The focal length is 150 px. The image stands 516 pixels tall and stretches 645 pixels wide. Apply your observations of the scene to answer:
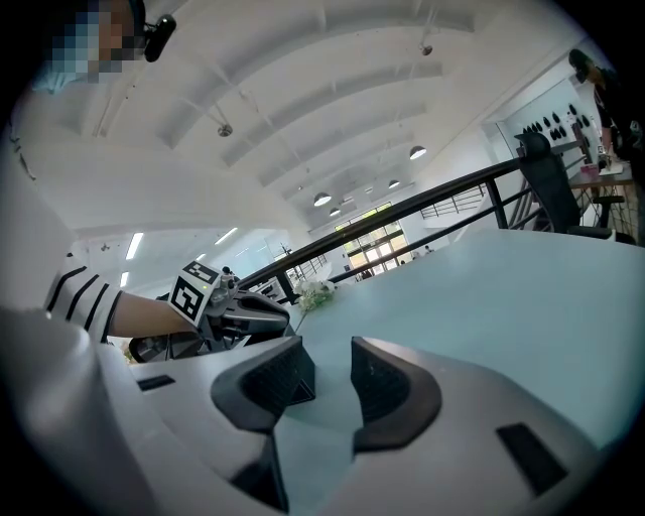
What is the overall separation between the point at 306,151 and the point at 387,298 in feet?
15.733

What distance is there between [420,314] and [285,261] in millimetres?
733

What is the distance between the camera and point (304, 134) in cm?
321.7

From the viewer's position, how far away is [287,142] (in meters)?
3.245

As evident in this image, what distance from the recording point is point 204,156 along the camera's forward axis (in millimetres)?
2261

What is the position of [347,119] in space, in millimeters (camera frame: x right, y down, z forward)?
(600, -3735, 3170)

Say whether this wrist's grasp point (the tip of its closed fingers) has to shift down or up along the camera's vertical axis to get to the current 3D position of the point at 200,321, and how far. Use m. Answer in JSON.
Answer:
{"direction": "down", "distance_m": 0.045}

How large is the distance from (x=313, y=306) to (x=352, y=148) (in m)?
5.487

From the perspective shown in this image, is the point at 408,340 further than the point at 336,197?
No

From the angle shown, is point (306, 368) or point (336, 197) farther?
point (336, 197)

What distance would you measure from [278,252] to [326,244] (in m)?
5.015

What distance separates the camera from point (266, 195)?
14.870 feet

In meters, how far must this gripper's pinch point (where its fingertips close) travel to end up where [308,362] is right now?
0.219

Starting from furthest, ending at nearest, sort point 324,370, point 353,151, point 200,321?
point 353,151 > point 324,370 > point 200,321

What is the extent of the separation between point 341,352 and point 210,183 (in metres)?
3.778

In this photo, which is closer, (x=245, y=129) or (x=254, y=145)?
(x=245, y=129)

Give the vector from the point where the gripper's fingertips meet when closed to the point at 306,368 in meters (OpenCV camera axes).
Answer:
(-0.026, 0.147, 0.140)

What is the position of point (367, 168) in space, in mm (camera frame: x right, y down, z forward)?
(1735, -3710, 5527)

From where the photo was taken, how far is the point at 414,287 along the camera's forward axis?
17.59 inches

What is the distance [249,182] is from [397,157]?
5593 mm

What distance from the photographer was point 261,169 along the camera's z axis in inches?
145.81

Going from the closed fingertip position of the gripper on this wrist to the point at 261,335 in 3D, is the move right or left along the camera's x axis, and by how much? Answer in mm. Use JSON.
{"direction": "left", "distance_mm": 110}

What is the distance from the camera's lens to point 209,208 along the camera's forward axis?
8.204 ft

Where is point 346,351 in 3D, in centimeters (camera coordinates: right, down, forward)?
(4.8, 20.4, 31.1)

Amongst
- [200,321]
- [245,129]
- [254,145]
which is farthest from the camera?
[254,145]

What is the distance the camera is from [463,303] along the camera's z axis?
26.1 centimetres

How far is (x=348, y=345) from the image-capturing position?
329mm
